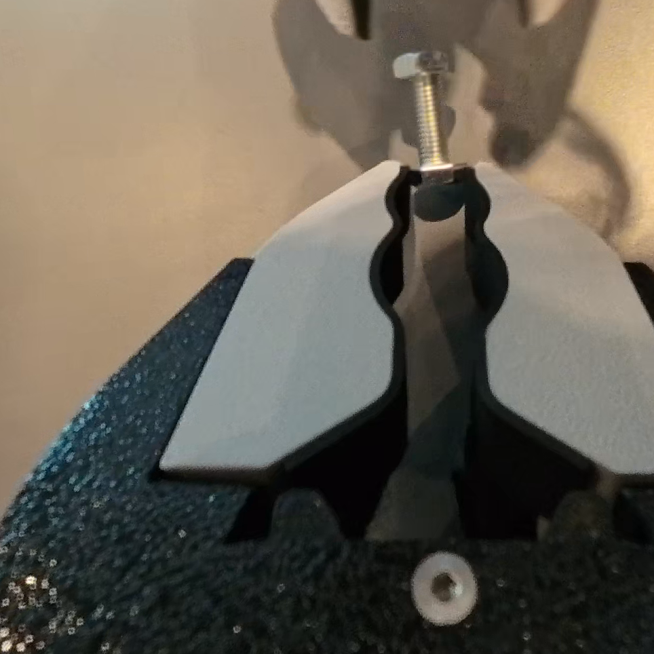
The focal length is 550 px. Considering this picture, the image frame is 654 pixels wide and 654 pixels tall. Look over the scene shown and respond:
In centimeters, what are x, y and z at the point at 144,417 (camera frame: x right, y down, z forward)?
(-2.1, 1.0, 7.9)

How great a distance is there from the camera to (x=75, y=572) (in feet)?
0.219

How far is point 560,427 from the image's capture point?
6.8 cm

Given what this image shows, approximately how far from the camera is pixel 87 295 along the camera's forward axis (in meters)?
0.188

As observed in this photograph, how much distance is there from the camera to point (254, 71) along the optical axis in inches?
6.74

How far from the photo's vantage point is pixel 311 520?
65 mm

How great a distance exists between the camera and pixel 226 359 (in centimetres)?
8.4

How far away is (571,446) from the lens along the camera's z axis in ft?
0.215

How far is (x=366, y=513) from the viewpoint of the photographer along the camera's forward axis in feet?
0.473

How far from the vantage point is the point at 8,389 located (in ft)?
0.645

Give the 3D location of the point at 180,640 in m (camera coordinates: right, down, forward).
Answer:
(-0.011, 0.025, 0.057)
